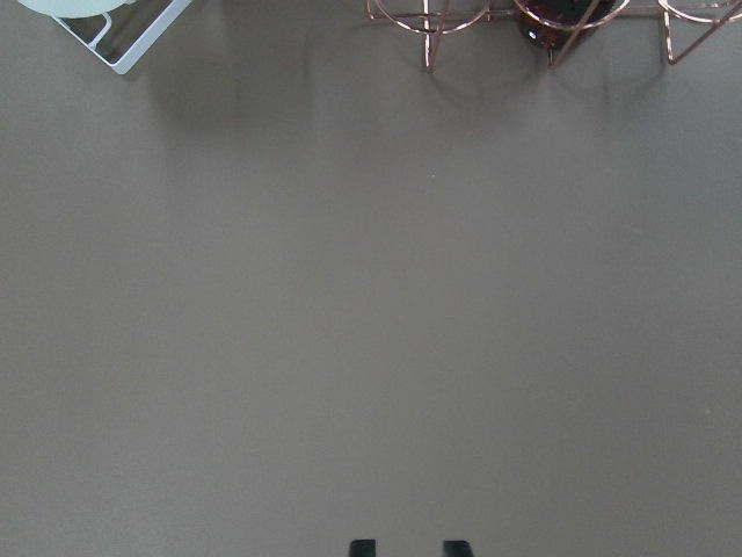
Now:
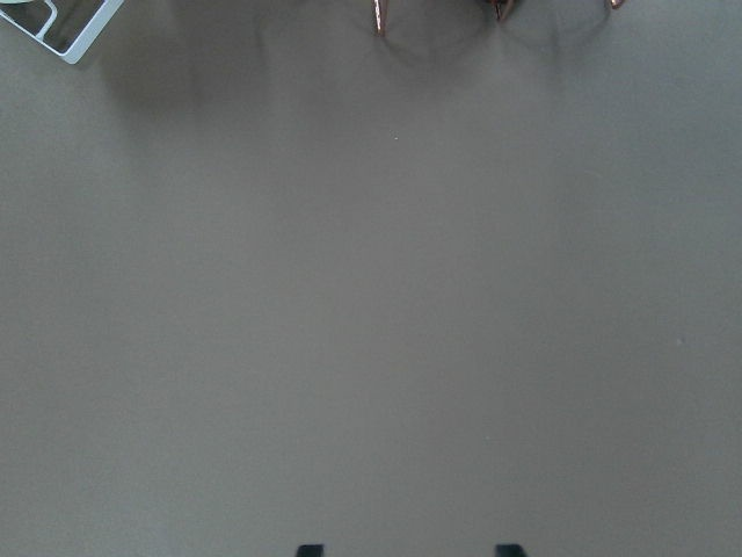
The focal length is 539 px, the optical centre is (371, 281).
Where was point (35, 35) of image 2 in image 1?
[88, 44]
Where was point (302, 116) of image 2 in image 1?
[341, 145]
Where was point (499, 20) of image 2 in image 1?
[550, 65]
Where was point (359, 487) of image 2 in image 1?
[362, 528]
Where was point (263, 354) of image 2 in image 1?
[278, 381]
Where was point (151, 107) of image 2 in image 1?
[193, 123]
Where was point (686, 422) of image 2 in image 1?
[708, 499]
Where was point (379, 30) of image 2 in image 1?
[427, 66]
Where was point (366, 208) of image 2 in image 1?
[397, 243]
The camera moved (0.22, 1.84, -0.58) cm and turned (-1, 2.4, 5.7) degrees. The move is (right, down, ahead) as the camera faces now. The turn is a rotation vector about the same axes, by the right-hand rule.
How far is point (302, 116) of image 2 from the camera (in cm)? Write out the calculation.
In image 1: (341, 145)
Lens distortion: small
With the camera's turn undone = (341, 145) rotated by (1, -2.4, -5.7) degrees = (304, 139)
Shift in y = 139 − 116 = 23 px
Pixels from centre = 139 − 281 = -142 px
Depth = (focal length × move down − pixels from centre × move ahead) / shift = (539 × 1.84 − (-142) × (-0.58)) / 23 = (991.76 − 82.36) / 23 = 909.4 / 23 = 39.5 cm
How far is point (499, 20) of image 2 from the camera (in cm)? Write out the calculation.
In image 1: (550, 65)
Lens distortion: small
With the camera's turn undone = (550, 65) rotated by (1, -2.4, -5.7) degrees = (504, 41)
Shift in y = 41 − 20 = 21 px
Pixels from centre = 41 − 281 = -240 px
Depth = (focal length × move down − pixels from centre × move ahead) / shift = (539 × 1.84 − (-240) × (-0.58)) / 21 = (991.76 − 139.2) / 21 = 852.56 / 21 = 40.6 cm
